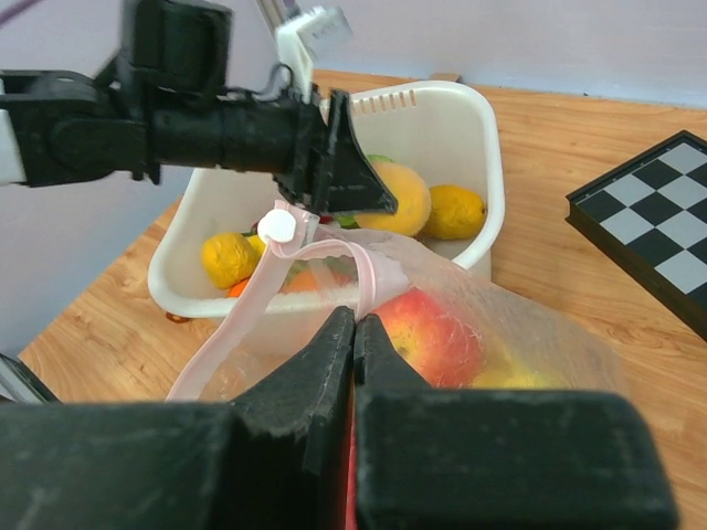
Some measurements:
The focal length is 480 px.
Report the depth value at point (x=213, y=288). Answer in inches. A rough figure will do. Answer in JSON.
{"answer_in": 21}

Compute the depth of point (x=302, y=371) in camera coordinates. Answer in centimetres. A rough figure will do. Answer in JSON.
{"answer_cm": 9}

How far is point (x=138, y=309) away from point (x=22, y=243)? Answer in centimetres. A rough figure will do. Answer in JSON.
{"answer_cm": 20}

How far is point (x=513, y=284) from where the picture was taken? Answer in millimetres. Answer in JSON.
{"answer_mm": 503}

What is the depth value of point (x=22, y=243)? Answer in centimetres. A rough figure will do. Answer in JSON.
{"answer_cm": 69}

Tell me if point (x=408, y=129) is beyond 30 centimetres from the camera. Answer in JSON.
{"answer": true}

